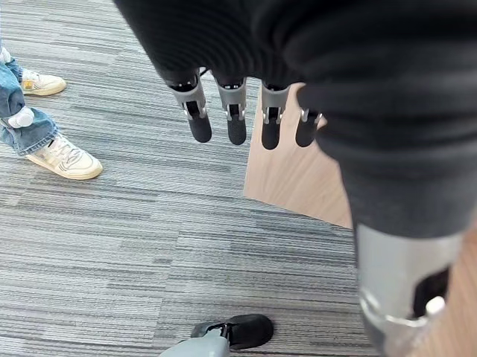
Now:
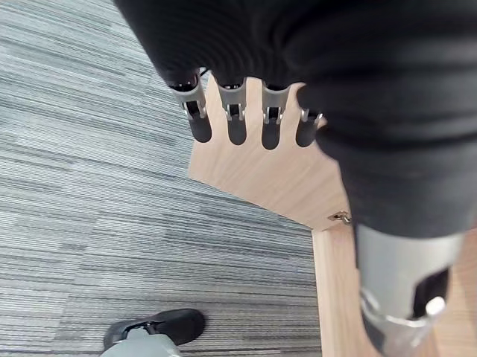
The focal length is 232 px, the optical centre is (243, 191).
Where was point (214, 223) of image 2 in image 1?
[270, 235]
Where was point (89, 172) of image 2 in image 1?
[168, 201]
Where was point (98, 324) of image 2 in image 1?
[185, 325]
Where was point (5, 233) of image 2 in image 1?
[115, 253]
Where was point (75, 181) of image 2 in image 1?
[160, 209]
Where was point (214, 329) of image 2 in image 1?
[282, 334]
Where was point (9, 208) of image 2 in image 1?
[116, 234]
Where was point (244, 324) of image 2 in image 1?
[310, 330]
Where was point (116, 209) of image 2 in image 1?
[191, 228]
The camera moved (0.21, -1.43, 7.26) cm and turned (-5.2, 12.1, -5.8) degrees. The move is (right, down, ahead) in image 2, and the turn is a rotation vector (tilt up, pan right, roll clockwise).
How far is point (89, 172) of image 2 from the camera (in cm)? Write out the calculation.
Match in image 1: (168, 201)
Lens distortion: small
Corrected for the turn = (168, 201) rotated by (5.2, -12.1, 5.8) degrees = (109, 169)
Parallax in x = 109 − 89 = 20 px
Pixels from centre = 109 − 243 = -134 px
Depth = (focal length × move right − pixels from centre × move ahead) ÷ parallax = (232 × 0.21 − (-134) × 7.26) ÷ 20 = (48.72 − (-972.84)) ÷ 20 = 1021.56 ÷ 20 = 51.1 cm
